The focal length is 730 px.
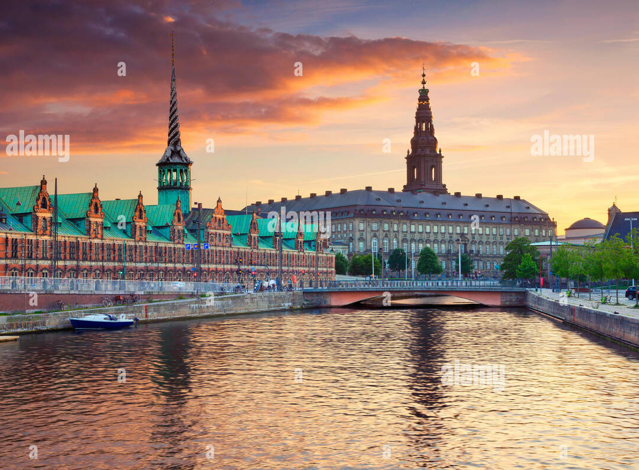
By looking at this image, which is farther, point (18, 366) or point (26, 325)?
point (26, 325)

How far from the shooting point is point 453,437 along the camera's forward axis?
87.2ft

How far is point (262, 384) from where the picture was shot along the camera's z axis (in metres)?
38.3

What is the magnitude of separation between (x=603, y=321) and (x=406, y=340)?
16154 mm

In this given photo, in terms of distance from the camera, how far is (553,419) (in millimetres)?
29985

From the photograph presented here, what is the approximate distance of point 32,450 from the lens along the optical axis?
24.2 metres

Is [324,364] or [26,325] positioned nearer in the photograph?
[324,364]

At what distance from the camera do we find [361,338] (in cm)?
6379

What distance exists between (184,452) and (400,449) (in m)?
7.30

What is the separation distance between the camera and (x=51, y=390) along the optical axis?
1399 inches

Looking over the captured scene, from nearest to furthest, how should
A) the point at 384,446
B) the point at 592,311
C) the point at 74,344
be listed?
1. the point at 384,446
2. the point at 74,344
3. the point at 592,311

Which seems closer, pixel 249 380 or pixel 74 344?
pixel 249 380

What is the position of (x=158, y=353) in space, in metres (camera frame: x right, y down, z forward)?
(-11.33, 8.33, 51.01)

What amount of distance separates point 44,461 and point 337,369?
917 inches

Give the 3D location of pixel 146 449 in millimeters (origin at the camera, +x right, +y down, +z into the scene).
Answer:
(-5893, 7288, 24651)

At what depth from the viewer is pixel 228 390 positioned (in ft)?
119

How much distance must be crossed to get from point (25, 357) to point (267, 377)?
1715cm

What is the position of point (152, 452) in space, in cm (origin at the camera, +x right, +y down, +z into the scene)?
(-558, 729, 2425)

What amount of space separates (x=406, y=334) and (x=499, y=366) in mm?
23257

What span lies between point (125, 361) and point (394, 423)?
2359 centimetres

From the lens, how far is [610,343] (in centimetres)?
5698

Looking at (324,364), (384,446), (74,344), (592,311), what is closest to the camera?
(384,446)

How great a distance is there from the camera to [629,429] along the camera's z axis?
2789 cm
